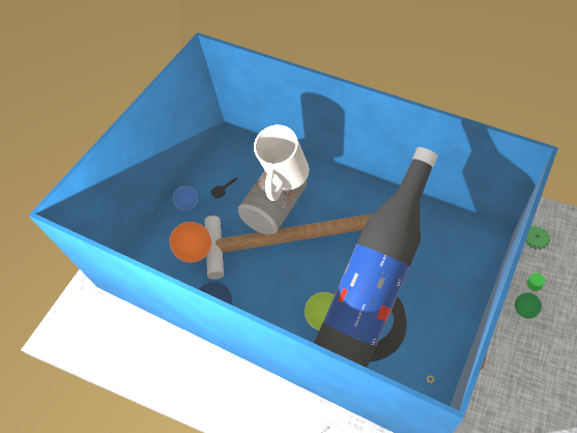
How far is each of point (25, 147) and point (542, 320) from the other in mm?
1972

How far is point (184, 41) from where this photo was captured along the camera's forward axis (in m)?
2.392

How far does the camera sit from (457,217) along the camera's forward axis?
0.920m

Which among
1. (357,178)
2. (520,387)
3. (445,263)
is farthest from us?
(357,178)

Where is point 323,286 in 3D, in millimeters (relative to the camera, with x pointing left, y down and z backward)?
(-58, 115, -878)

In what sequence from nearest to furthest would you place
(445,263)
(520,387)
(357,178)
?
1. (520,387)
2. (445,263)
3. (357,178)

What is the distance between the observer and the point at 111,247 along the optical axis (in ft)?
2.998

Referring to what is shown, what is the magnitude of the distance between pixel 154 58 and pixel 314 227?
170.6 cm

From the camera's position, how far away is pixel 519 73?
6.876ft

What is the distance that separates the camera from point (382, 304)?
66.4cm

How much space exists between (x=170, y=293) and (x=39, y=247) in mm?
1351

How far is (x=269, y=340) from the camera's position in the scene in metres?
0.662

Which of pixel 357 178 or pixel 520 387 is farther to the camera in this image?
pixel 357 178

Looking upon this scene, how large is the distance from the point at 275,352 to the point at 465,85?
1713 mm

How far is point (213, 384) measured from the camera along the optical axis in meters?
0.814

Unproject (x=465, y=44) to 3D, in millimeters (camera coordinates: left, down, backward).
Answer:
(-746, -727, -2217)

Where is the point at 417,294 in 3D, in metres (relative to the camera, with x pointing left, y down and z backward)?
(-0.209, 0.126, -0.850)

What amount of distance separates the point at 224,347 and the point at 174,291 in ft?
0.579

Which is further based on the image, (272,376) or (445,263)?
(445,263)

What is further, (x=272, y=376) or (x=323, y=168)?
(x=323, y=168)

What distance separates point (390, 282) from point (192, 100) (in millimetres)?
508

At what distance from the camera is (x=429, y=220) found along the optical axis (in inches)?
36.35

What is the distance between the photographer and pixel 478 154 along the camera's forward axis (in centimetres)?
79.5
